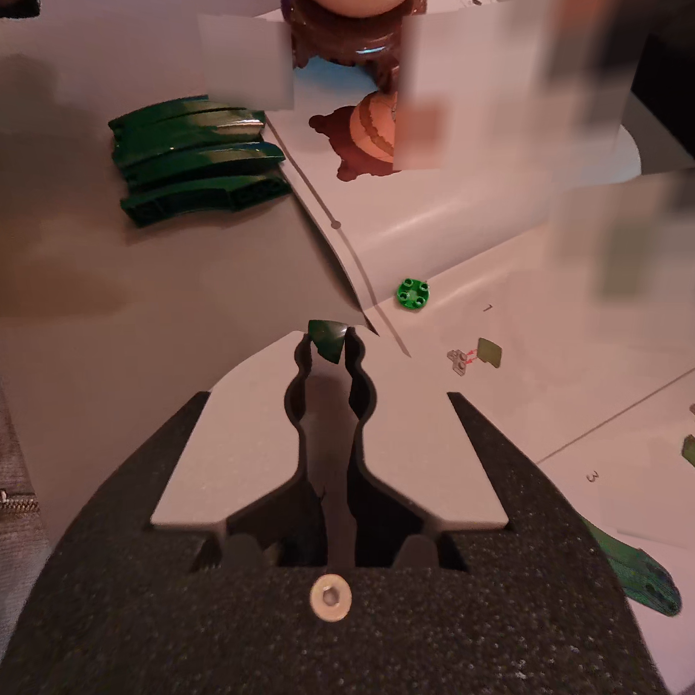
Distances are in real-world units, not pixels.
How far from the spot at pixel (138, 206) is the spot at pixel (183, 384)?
It's about 90 mm.
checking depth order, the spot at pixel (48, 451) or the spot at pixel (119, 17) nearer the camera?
The spot at pixel (48, 451) is closest.
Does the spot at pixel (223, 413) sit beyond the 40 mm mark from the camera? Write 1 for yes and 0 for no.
1
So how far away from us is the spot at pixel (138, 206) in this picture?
It's 166 mm away.
